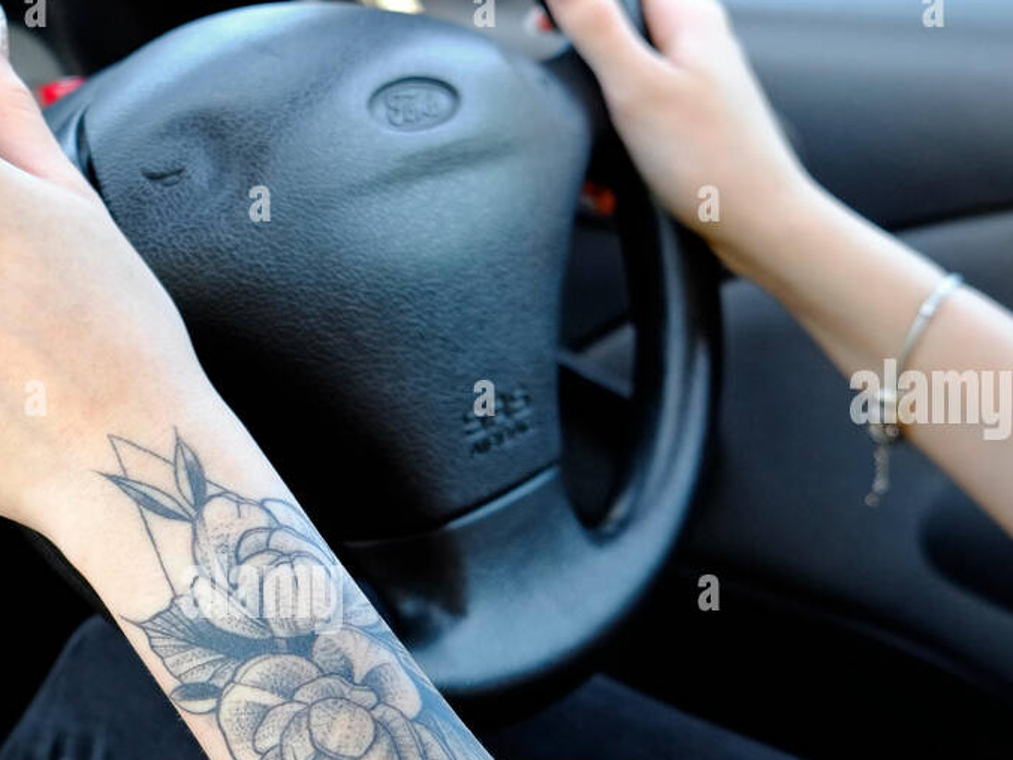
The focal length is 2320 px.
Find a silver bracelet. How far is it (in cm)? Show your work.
Pixel: (886, 397)
Opposite edges: (864, 501), (947, 274)
Span in the image = sqrt((947 - 864)**2 + (501 - 274)**2) = 242 px
Physical span ~ 7.5 cm
Distance from the camera = focal length * physical span / span in the image = 2320 * 7.5 / 242 = 71.9 cm
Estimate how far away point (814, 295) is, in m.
0.704
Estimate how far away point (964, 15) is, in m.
0.823
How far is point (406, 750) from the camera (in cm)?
48.4
